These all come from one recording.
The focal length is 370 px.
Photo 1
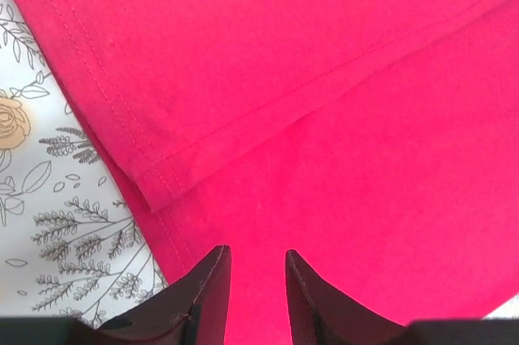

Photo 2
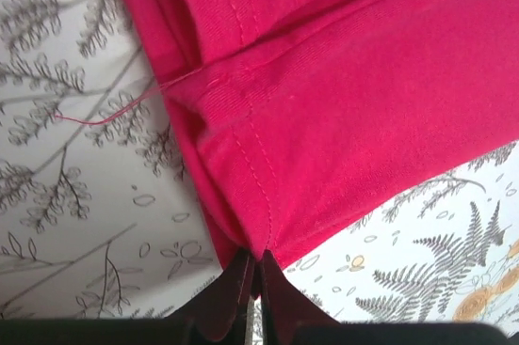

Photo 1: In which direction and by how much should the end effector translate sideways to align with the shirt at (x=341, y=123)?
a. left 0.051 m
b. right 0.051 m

b

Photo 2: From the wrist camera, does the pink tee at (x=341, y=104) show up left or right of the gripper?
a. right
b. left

a

